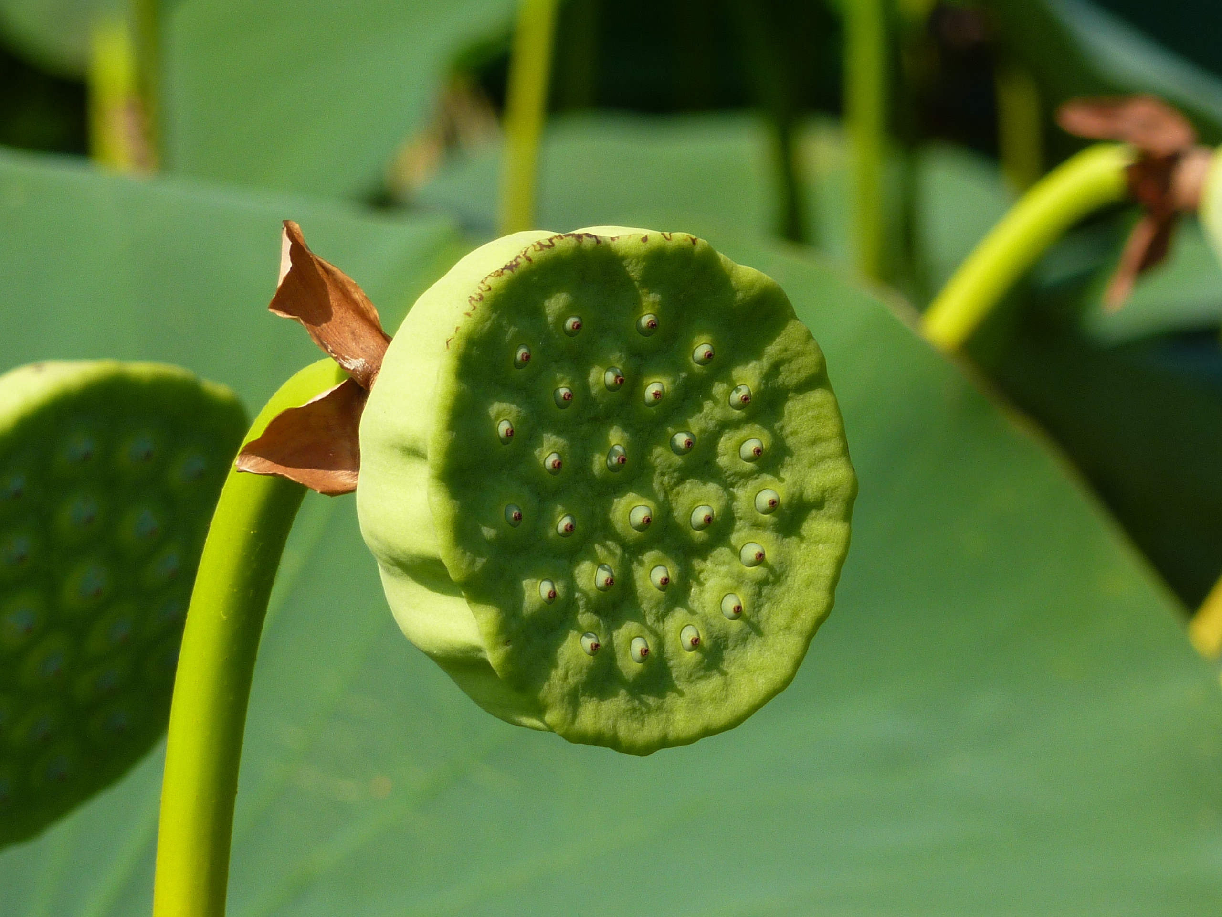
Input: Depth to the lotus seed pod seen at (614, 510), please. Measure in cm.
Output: 32.1 centimetres
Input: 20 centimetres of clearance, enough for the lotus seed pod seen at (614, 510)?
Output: yes
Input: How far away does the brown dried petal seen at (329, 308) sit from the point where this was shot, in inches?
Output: 12.2 inches
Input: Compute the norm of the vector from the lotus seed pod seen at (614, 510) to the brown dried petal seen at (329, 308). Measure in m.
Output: 0.063 metres
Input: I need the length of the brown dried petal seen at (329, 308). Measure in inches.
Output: 1.3 inches
